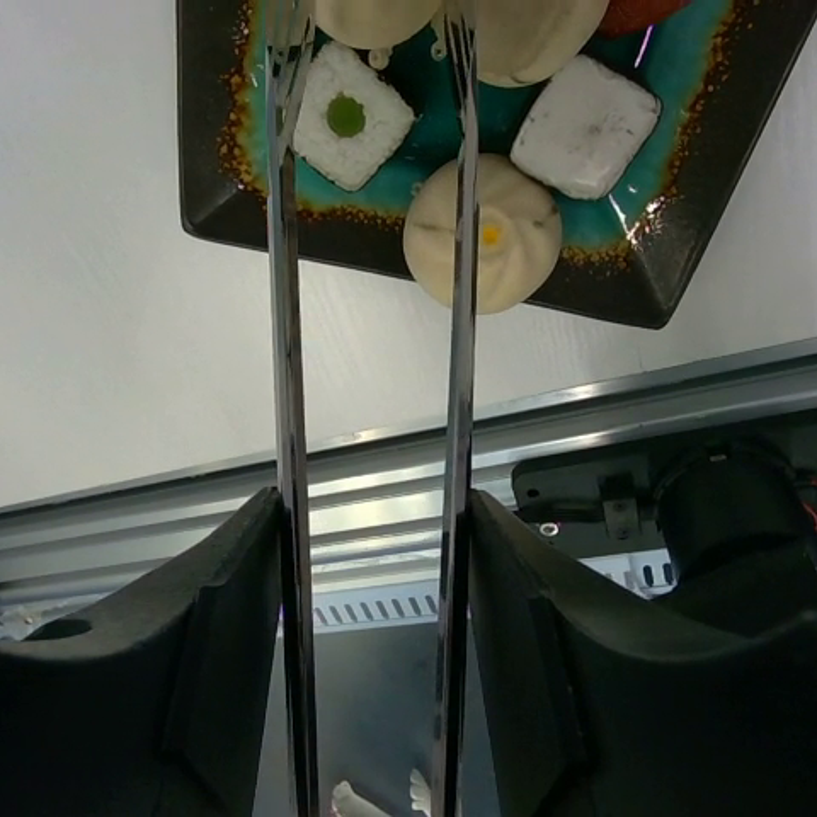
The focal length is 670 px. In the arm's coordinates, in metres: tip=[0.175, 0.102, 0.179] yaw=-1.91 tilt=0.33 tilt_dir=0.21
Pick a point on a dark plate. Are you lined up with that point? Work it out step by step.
Dark plate: pixel (717, 63)
Going straight down, the gripper lands at: (433, 284)
Error right in the image ≈ 0.091 m
Error up in the image ≈ 0.073 m
Image right, in the arm's axes = (cos(yaw), sin(yaw)) = (cos(-1.91), sin(-1.91)) = (-0.333, -0.943)
Image up, in the arm's axes = (-sin(yaw), cos(yaw)) = (0.943, -0.333)
Move = error right × image right + error up × image up = 0.091 × (-0.333, -0.943) + 0.073 × (0.943, -0.333) = (0.039, -0.110) m
Goal = tip + move = (0.175, 0.102) + (0.039, -0.110) = (0.214, -0.008) m
Length of the move = √(0.039² + (-0.110)²) = 0.117 m
Lined up (within 0.02 m)? 0.117 ≥ 0.02, so no
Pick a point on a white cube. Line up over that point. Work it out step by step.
White cube: pixel (591, 119)
Going straight down, the gripper lands at: (433, 284)
Error right in the image ≈ 0.050 m
Error up in the image ≈ 0.057 m
Image right, in the arm's axes = (cos(yaw), sin(yaw)) = (cos(-1.91), sin(-1.91)) = (-0.333, -0.943)
Image up, in the arm's axes = (-sin(yaw), cos(yaw)) = (0.943, -0.333)
Move = error right × image right + error up × image up = 0.050 × (-0.333, -0.943) + 0.057 × (0.943, -0.333) = (0.037, -0.066) m
Goal = tip + move = (0.175, 0.102) + (0.037, -0.066) = (0.212, 0.036) m
Length of the move = √(0.037² + (-0.066)²) = 0.076 m
Lined up before the move (within 0.02 m)? 0.076 ≥ 0.02, so no
